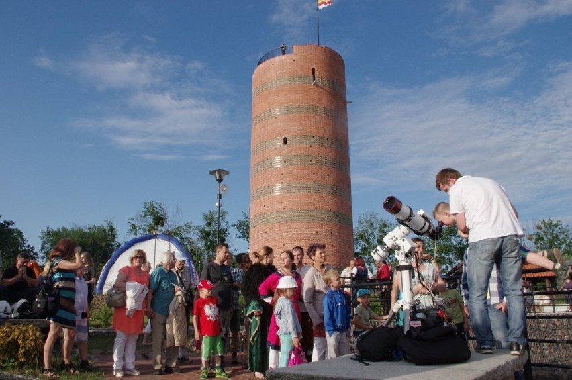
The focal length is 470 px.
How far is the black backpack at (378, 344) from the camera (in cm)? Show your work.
Opposite edges: (355, 351), (401, 351)
Physical size ≈ 32.2 cm
Size in pixels = 401 − 355 = 46 px
Depth = focal length × physical size ÷ size in pixels = 470 × 32.2 ÷ 46 = 329.0 cm
